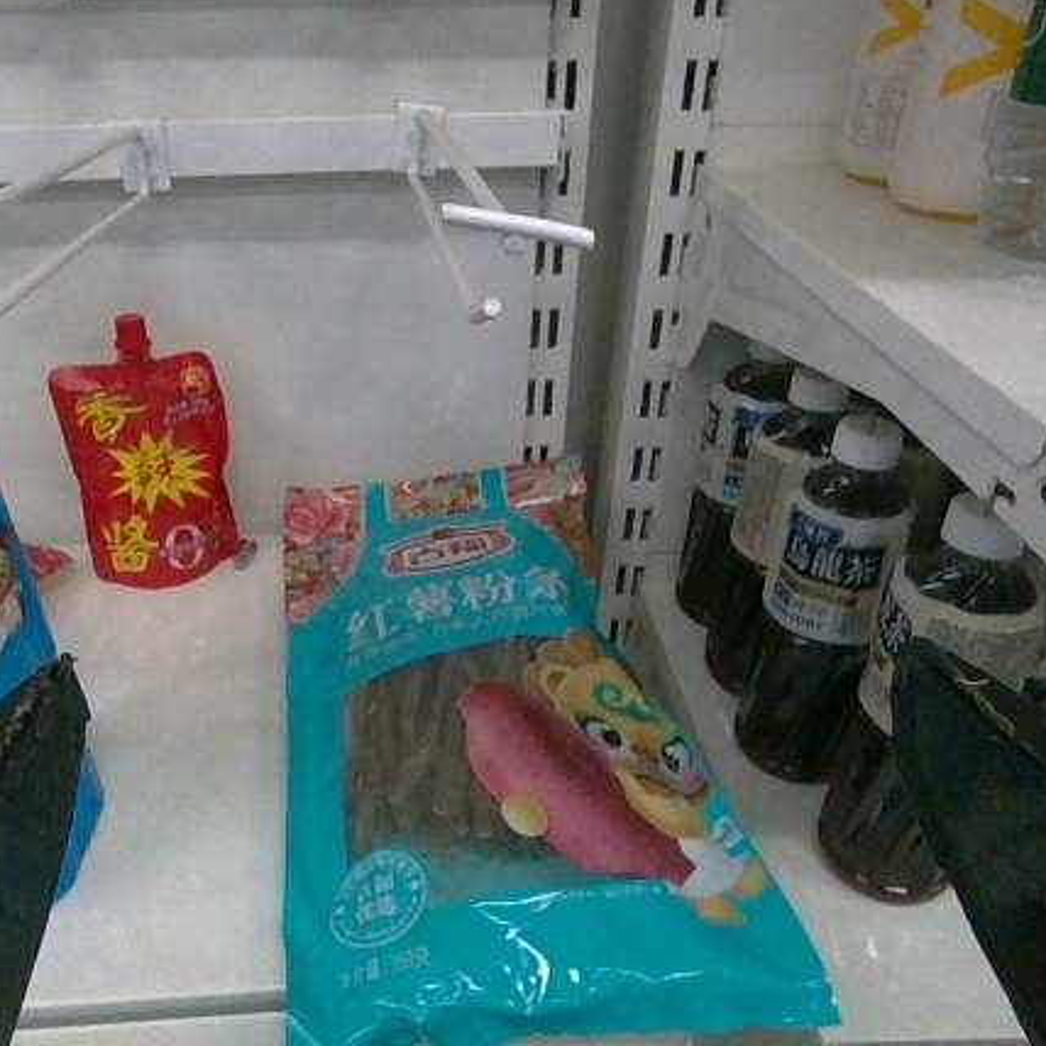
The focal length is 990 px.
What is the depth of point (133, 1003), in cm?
38.6
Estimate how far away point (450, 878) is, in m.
0.391
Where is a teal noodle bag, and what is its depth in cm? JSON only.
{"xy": [521, 861], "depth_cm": 39.2}
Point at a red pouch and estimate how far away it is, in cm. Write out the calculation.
Position in the image: (145, 428)
Edges: (74, 469), (226, 431)
Apparent span = √((226 - 74)² + (469 - 431)²) = 157 px
True span ≈ 9.4 cm
Distance from the camera = focal length × true span / apparent span = 990 × 9.4 / 157 = 59.3 cm
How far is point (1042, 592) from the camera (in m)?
0.459
